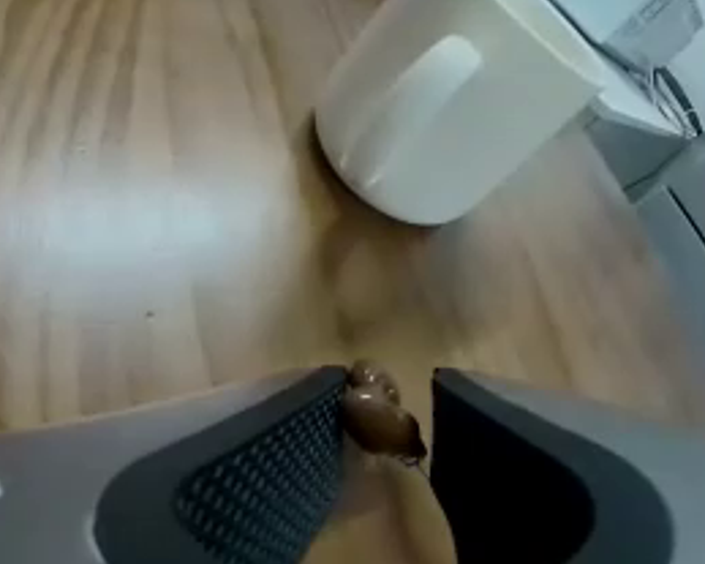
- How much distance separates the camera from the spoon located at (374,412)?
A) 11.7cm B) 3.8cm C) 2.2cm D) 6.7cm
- A
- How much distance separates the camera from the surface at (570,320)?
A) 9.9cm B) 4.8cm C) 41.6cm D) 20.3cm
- D
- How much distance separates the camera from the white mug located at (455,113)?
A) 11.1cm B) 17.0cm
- A
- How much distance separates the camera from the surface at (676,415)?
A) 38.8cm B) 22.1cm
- B
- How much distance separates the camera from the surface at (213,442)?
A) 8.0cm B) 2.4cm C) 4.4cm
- A
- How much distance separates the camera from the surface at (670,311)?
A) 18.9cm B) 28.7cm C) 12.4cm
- B
